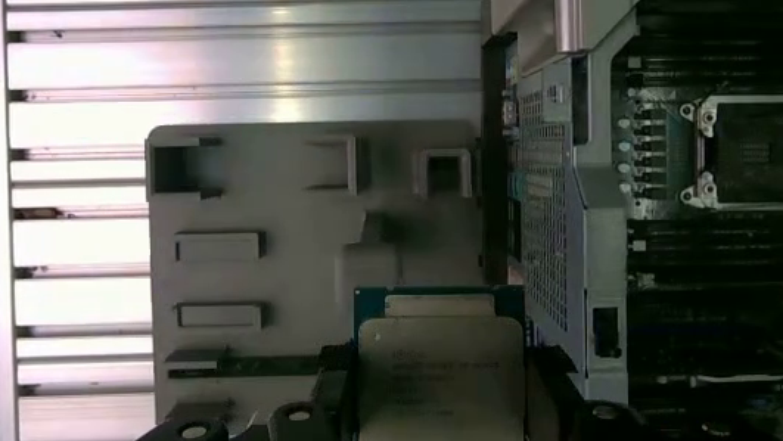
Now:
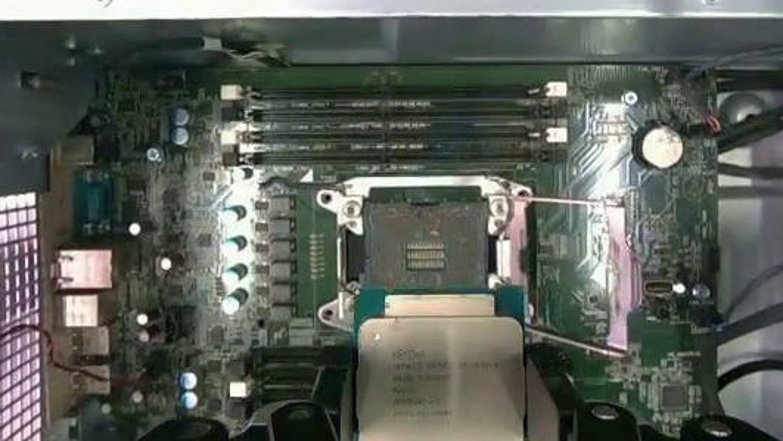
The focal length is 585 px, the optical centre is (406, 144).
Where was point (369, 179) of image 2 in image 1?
[717, 97]
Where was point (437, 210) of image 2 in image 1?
[763, 120]
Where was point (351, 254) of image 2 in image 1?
[706, 151]
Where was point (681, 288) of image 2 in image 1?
out of view
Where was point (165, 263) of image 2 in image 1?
hidden
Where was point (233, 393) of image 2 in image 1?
[637, 247]
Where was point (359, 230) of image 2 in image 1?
[710, 134]
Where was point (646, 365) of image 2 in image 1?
out of view
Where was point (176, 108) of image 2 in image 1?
hidden
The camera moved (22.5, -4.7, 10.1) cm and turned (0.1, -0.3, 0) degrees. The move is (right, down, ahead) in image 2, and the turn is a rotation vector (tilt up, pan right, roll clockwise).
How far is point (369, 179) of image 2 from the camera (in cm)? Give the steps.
Match in image 1: (717, 97)
Lens distortion: small
Without the rotation = (717, 97) rotated by (-0.1, 0.3, 0) degrees = (721, 98)
Disparity in x = 721 - 369 = 352 px
Pixels from centre = 721 - 406 = 315 px
Depth = (focal length × move right - pixels from centre × move ahead) / disparity = (585 × 22.5 - 315 × 10.1) / 352 = (13162.5 - 3181.5) / 352 = 9981 / 352 = 28.4 cm
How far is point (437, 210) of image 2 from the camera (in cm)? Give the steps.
Match in image 1: (763, 120)
Lens distortion: small
Without the rotation = (763, 120) rotated by (-0.1, 0.3, 0) degrees = (767, 121)
Disparity in x = 767 - 437 = 330 px
Pixels from centre = 767 - 406 = 361 px
Depth = (focal length × move right - pixels from centre × move ahead) / disparity = (585 × 22.5 - 361 × 10.1) / 330 = (13162.5 - 3646.1) / 330 = 9516.4 / 330 = 28.8 cm
